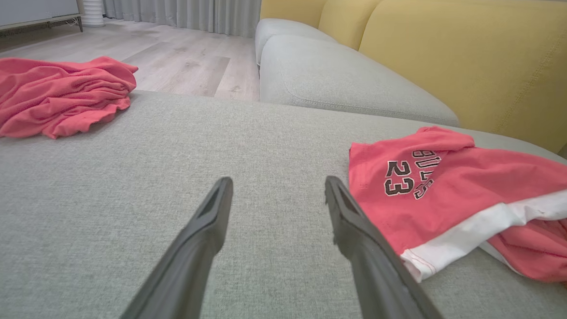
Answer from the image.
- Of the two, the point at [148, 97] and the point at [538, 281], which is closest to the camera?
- the point at [538, 281]
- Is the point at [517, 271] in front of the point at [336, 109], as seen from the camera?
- yes
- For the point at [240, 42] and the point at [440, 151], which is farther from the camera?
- the point at [240, 42]
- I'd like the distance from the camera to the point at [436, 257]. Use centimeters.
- 18.0 centimetres
